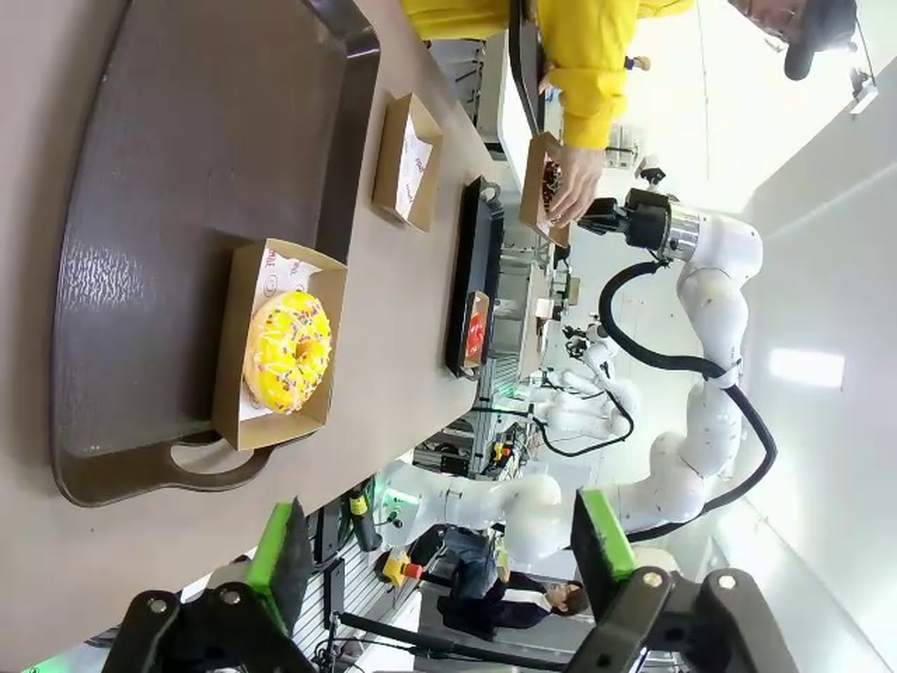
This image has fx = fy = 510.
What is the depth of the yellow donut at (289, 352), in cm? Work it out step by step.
Real size ≈ 9.3 cm
Edges: (278, 413), (297, 291)
Size in the image = √((297 - 278)² + (413 - 291)²) = 123 px
Depth = focal length × real size / size in the image = 510 × 9.3 / 123 = 38.6 cm
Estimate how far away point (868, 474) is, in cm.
188.8
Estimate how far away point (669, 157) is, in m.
4.285
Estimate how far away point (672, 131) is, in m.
4.139
